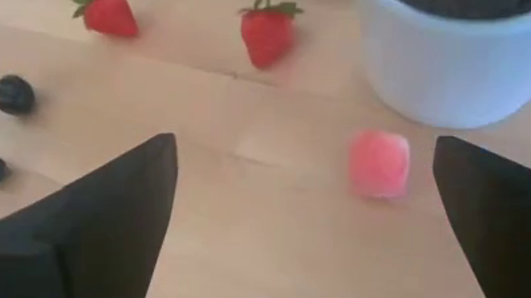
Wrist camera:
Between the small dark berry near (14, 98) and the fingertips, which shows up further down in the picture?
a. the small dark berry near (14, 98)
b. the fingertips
b
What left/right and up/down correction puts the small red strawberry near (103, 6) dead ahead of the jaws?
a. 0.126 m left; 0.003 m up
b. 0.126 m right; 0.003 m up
a
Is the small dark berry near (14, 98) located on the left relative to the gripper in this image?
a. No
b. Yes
b
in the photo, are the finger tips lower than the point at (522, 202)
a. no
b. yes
a
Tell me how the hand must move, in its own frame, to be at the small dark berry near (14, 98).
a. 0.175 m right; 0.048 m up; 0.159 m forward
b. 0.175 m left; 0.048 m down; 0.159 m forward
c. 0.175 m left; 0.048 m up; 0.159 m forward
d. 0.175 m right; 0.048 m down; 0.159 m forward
b
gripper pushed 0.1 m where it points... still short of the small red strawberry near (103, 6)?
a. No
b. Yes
b
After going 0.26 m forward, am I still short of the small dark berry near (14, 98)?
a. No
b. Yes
a
